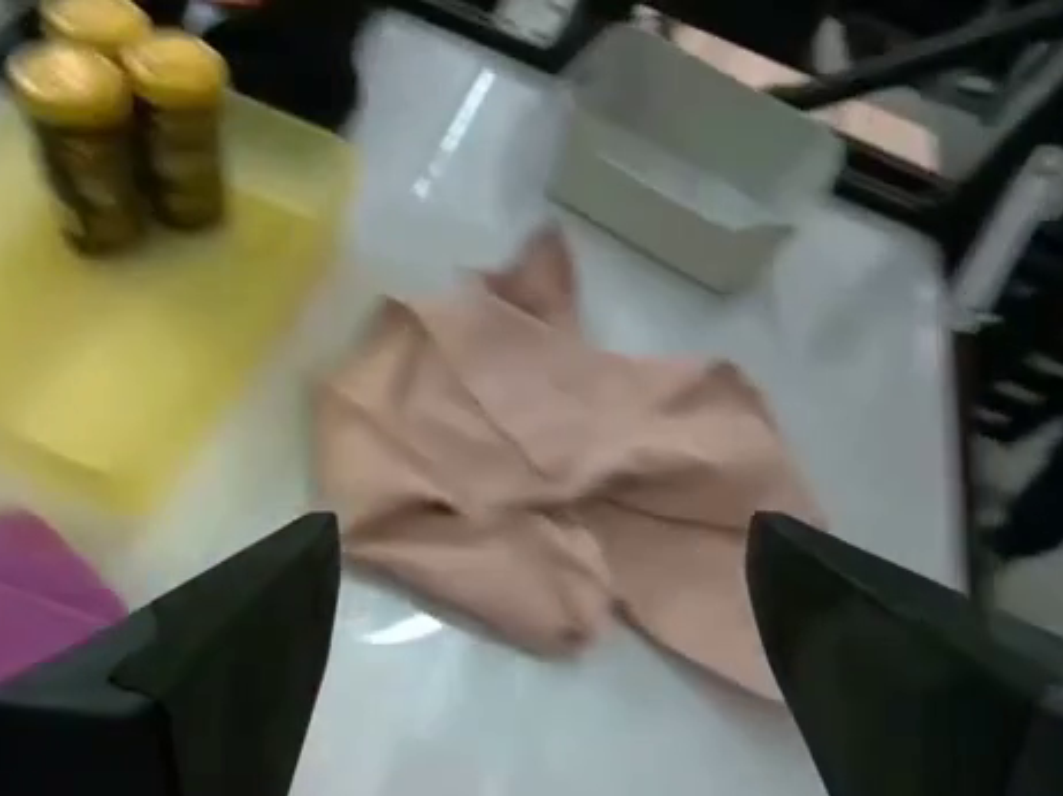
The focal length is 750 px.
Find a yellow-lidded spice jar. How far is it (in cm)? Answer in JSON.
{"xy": [72, 88], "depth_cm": 36.2}
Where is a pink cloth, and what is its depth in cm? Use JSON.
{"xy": [553, 470], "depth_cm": 41.0}
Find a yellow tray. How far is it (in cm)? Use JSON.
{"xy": [60, 360], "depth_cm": 40.9}
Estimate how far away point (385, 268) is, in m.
0.501
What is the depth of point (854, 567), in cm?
8.5
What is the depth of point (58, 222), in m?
0.437
